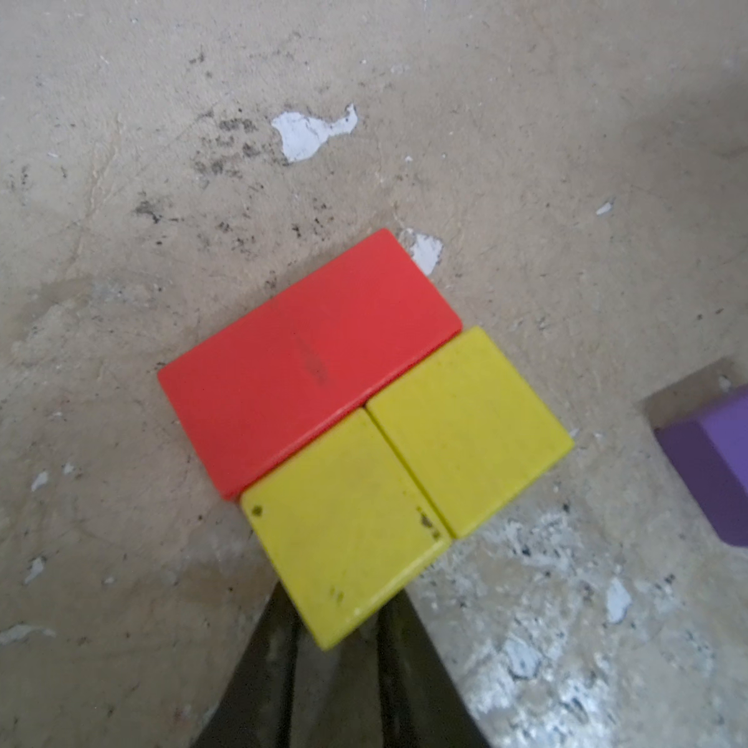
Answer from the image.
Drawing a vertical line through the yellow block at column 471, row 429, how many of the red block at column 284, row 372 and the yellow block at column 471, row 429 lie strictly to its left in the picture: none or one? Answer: one
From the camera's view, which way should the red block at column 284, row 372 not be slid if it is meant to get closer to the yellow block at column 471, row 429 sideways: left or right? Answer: left
